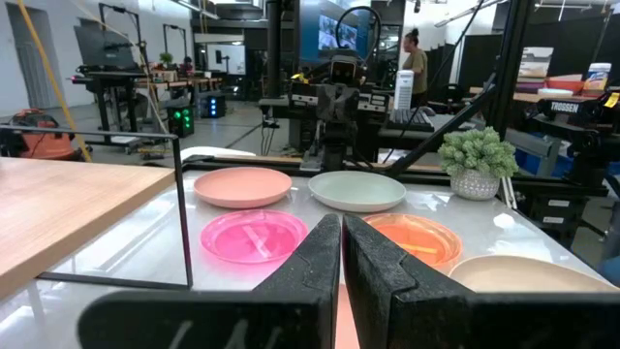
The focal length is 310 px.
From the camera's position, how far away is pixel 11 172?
0.28 m

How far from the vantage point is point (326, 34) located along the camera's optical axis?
1099 millimetres

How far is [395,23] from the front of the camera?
430.6 centimetres

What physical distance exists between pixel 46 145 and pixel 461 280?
443.2 centimetres

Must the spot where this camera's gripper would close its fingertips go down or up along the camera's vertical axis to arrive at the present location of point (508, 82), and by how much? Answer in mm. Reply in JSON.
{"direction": "up", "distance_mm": 227}

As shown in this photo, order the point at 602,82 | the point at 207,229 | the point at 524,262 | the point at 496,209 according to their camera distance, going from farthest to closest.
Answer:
the point at 602,82 > the point at 496,209 > the point at 207,229 > the point at 524,262

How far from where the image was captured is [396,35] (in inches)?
171.71

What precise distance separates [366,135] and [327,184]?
413 mm

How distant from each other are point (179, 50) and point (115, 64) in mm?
1235

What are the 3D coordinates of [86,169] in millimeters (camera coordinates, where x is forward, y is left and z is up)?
(299, 217, 8)

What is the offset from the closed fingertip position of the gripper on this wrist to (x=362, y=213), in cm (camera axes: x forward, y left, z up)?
(47.0, -8.3, -4.7)

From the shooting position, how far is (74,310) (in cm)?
32.4

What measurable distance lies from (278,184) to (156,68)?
4035mm

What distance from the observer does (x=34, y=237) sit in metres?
0.18

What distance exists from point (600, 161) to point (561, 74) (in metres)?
2.44

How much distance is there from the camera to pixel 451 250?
0.46 metres

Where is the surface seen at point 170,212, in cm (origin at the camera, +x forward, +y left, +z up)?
(55.4, 25.0, -6.2)

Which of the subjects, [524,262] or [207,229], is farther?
[207,229]

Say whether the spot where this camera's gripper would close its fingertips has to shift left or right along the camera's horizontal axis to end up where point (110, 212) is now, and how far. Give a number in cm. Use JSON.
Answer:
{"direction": "left", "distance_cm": 15.3}

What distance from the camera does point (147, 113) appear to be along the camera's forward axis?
400.7 centimetres

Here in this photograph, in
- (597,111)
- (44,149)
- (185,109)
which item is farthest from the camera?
(185,109)

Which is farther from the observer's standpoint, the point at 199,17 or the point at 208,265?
the point at 199,17

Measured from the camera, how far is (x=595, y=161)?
0.73 meters

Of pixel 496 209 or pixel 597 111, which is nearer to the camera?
pixel 496 209

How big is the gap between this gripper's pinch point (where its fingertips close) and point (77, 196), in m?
0.23

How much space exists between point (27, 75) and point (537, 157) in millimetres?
5783

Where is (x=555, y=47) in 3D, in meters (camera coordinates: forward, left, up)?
(2.627, -2.059, 1.107)
